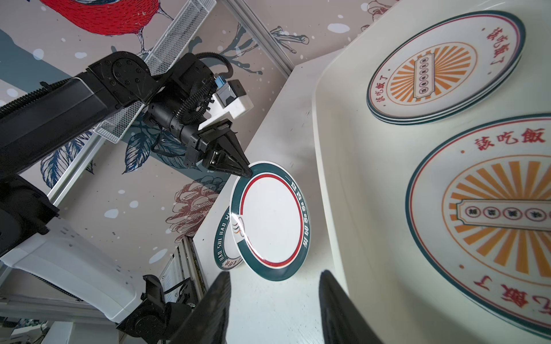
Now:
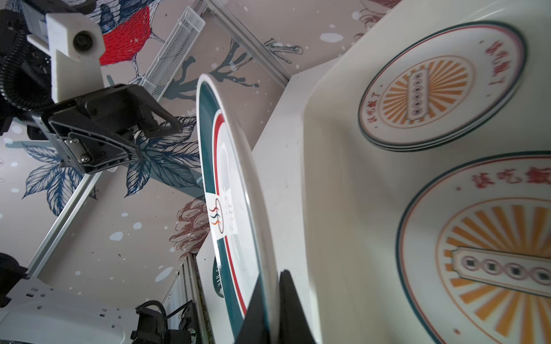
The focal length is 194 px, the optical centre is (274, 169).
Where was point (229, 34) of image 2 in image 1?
[237, 18]
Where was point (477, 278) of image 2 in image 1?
[479, 223]
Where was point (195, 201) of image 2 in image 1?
[194, 183]
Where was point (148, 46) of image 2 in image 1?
[155, 21]
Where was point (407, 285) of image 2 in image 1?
[416, 234]
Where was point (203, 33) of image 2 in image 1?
[211, 14]
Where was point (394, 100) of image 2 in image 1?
[401, 82]
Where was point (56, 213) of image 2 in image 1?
[49, 185]
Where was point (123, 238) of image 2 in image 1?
[119, 216]
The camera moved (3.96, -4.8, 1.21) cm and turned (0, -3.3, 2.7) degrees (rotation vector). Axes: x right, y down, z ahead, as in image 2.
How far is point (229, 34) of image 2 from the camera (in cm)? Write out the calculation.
Match in image 1: (237, 18)
Lens distortion: small, but non-square pixels can throw off triangulation
Depth ~ 65.9 cm
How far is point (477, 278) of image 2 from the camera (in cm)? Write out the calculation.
Match in image 1: (479, 223)
Lens distortion: small, but non-square pixels can throw off triangulation
Depth ~ 16.6 cm
